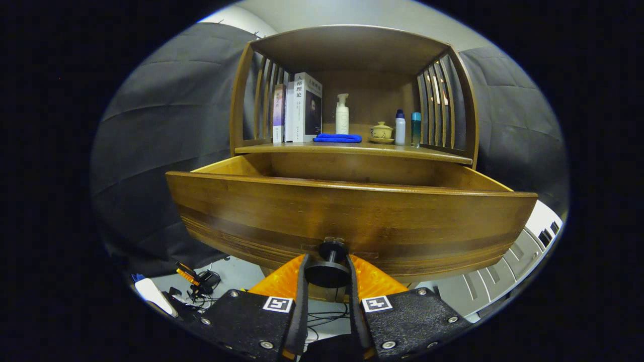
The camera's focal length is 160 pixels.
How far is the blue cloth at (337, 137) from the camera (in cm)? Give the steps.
Physical span ≈ 14.0 cm
Edges: (315, 137), (361, 138)
Span in the image = √((361 − 315)² + (138 − 137)²) = 46 px
Depth = focal length × physical span / span in the image = 160 × 14.0 / 46 = 48.7 cm
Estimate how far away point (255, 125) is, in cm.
40.2
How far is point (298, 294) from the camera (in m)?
0.07
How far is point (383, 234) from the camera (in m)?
0.13
